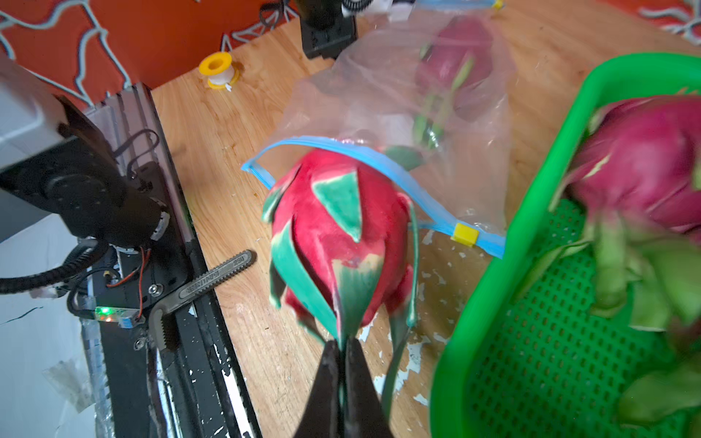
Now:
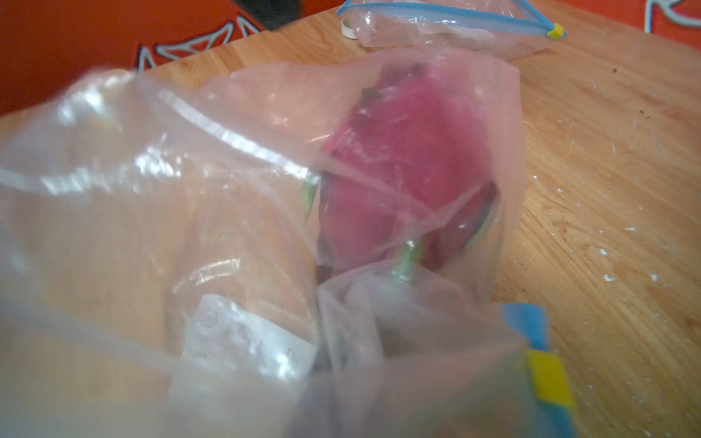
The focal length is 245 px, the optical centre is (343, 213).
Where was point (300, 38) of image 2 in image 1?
hidden
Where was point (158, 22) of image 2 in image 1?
[233, 15]
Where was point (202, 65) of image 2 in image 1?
[264, 44]
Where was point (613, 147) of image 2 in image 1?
[517, 81]
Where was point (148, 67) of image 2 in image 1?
[226, 47]
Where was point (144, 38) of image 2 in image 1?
[224, 27]
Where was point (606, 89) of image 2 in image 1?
[529, 42]
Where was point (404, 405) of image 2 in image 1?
moved
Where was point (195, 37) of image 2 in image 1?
[254, 22]
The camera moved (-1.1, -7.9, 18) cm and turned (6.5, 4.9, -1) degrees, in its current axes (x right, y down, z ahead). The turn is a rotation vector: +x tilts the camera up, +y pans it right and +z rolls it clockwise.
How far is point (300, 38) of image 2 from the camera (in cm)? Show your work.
Match in image 1: hidden, so can't triangulate
Depth by eye ≈ 33.5 cm
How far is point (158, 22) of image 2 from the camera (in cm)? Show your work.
Match in image 1: (233, 15)
Lens distortion: small, but non-square pixels can throw off triangulation
Depth by eye ≈ 31.9 cm
